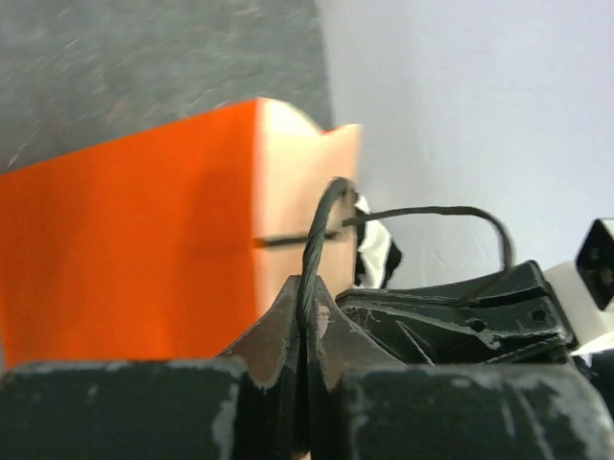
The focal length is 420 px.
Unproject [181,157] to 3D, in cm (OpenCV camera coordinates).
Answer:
(-6.1, -3.5, 20.3)

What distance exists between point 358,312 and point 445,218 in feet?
1.88

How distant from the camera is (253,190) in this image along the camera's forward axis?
0.608 feet

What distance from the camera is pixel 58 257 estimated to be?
25.8 cm

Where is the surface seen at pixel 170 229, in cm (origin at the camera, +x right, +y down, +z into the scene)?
(-6.8, 0.0, 20.7)

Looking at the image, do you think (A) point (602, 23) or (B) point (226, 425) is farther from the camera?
(A) point (602, 23)

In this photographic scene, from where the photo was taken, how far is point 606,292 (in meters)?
0.23

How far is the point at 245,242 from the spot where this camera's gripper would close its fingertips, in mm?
48

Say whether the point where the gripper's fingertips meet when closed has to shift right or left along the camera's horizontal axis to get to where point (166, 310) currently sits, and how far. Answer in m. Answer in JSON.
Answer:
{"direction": "left", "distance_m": 0.070}

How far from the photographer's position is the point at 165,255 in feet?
0.69

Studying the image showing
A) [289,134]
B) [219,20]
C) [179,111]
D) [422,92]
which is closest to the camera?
[289,134]

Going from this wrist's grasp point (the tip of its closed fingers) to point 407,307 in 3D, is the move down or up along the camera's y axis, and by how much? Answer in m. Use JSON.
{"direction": "down", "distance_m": 0.027}

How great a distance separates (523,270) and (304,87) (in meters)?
0.57

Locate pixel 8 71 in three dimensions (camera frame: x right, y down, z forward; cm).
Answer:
(-24.0, -12.7, 33.2)

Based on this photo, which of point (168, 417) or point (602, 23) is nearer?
point (168, 417)

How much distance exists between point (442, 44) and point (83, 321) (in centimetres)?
72.6

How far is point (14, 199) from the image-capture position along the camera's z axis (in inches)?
10.98

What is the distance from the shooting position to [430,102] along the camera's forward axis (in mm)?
757

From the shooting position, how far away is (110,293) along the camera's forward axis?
0.763ft

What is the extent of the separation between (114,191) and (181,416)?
8.70 inches

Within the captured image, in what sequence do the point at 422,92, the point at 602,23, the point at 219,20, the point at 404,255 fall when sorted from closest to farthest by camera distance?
the point at 219,20, the point at 602,23, the point at 422,92, the point at 404,255

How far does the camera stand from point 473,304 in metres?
0.25

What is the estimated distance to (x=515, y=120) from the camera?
69.2 centimetres

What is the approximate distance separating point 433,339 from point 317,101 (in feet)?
1.97

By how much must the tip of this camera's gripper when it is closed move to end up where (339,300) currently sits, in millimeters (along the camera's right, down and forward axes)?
(20, 24, 102)

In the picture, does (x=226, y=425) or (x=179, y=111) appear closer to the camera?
(x=226, y=425)

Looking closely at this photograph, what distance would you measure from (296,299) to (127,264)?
144mm
